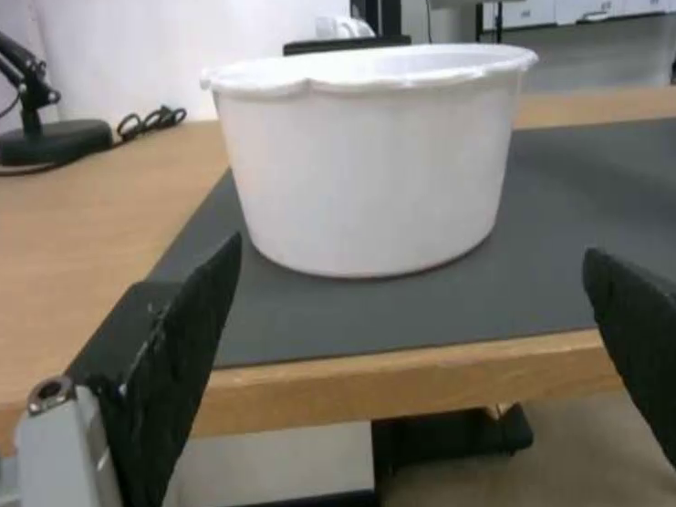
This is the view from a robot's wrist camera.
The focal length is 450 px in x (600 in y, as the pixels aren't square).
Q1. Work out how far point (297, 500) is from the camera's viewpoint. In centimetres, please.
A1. about 110.6 centimetres

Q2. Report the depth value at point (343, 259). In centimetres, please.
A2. about 27.4 centimetres

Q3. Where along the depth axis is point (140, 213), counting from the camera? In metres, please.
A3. about 0.439 metres

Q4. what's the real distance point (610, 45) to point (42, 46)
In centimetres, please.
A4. about 329.0 centimetres

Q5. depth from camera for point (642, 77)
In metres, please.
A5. about 2.950 metres

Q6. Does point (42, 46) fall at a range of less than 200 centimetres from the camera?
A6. yes

